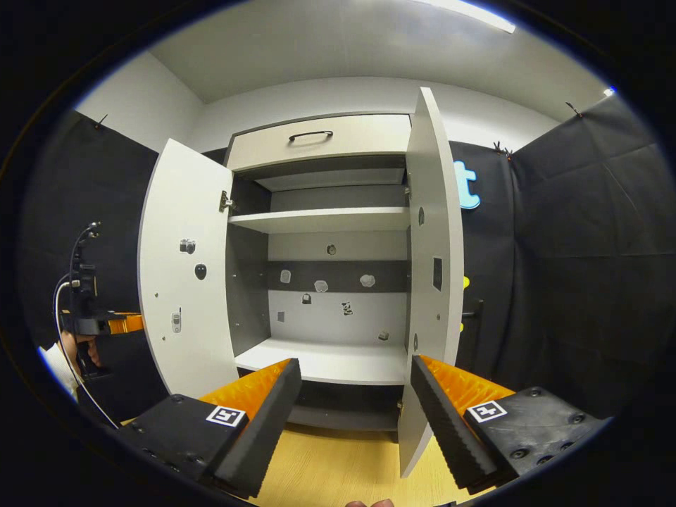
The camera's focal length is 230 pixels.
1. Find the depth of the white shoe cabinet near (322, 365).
19.4 in
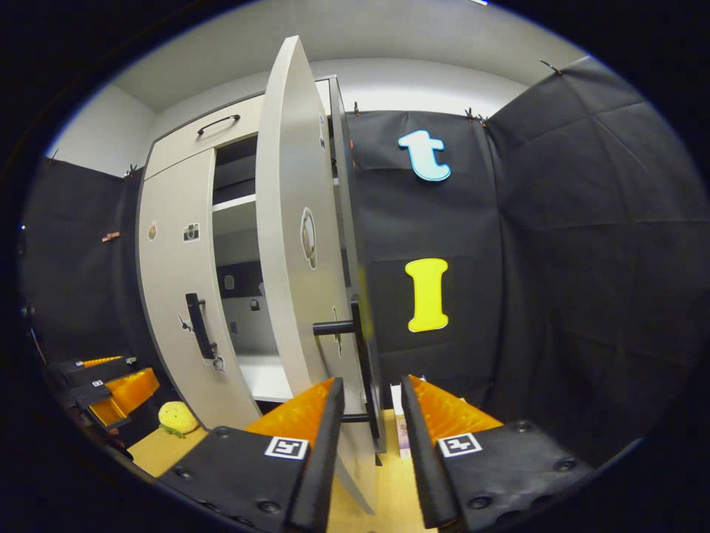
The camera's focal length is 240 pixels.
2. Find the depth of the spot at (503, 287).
28.9 in
